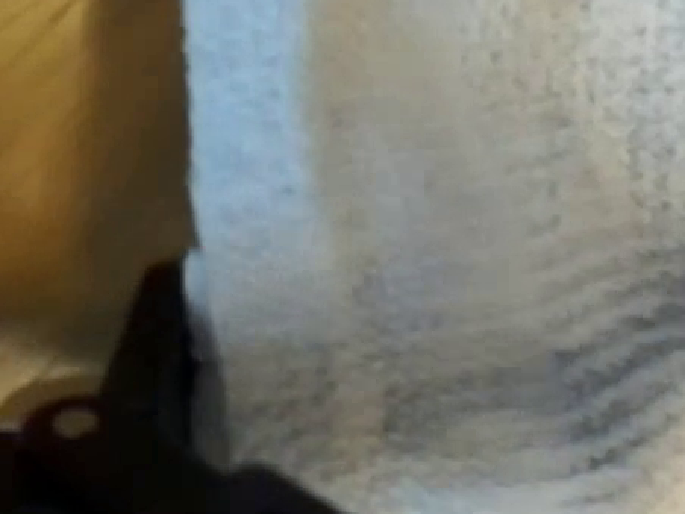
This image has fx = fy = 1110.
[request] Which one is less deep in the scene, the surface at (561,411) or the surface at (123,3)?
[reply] the surface at (123,3)
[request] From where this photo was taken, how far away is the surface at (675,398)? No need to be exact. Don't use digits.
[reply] sixteen centimetres
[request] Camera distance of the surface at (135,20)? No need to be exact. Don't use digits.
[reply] fourteen centimetres
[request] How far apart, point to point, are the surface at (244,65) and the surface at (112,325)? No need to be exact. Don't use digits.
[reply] four centimetres
